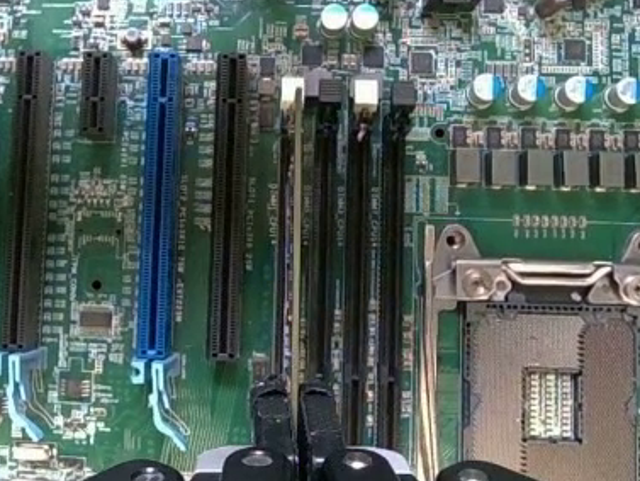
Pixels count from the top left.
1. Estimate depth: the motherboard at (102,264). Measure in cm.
20 cm.
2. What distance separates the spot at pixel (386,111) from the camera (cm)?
20 cm, roughly.
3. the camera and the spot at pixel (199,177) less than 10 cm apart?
nope
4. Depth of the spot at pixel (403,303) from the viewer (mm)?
The spot at pixel (403,303) sits about 201 mm away.
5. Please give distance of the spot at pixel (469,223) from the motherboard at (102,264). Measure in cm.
Approximately 11 cm.
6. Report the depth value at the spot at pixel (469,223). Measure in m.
Maybe 0.21 m.
